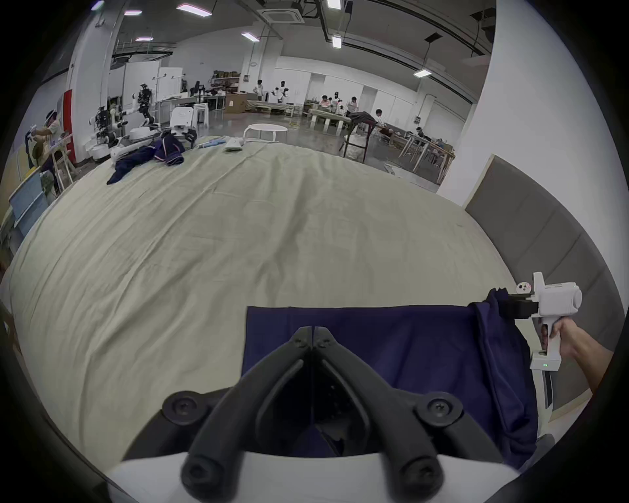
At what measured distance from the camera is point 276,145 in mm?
732

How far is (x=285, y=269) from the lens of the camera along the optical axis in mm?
270

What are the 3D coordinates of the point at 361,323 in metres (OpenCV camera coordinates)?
(0.059, 0.090, 0.221)

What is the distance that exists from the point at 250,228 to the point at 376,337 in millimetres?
261

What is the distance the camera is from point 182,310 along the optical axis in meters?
0.187

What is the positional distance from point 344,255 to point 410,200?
45.7 cm

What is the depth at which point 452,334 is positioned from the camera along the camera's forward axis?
0.231 metres

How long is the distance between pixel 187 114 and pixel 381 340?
969 millimetres

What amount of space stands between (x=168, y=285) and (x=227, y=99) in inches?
306.23

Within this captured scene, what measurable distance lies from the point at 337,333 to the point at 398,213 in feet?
1.368

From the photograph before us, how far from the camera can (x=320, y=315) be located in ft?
0.722

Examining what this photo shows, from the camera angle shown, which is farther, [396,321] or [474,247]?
[474,247]

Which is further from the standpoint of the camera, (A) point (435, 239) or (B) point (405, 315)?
(A) point (435, 239)

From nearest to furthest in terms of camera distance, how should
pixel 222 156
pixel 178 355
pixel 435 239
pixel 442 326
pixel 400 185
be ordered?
pixel 178 355
pixel 442 326
pixel 435 239
pixel 222 156
pixel 400 185

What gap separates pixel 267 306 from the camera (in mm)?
224

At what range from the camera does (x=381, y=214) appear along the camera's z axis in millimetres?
460

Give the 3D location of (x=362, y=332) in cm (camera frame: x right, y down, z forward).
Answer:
(5.9, 10.0, 21.3)

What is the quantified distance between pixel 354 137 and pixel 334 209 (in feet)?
9.081

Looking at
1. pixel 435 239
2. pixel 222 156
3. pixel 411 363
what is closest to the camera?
pixel 411 363

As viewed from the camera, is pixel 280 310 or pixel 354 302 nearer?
pixel 280 310

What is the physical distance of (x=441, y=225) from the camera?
21.00 inches

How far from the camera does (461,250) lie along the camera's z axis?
0.456m

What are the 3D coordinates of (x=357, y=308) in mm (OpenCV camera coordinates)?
(58, 76, 238)
